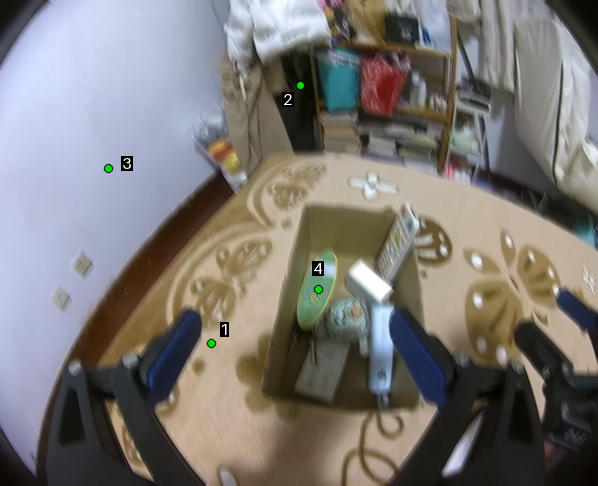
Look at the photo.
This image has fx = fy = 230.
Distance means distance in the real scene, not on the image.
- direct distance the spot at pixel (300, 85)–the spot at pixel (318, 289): 119.8 centimeters
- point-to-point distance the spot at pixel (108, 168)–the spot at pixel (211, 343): 94.7 centimeters
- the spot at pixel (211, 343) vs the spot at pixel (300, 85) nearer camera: the spot at pixel (211, 343)
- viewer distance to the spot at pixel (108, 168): 72.7 centimeters
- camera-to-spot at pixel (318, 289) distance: 31.2 centimeters
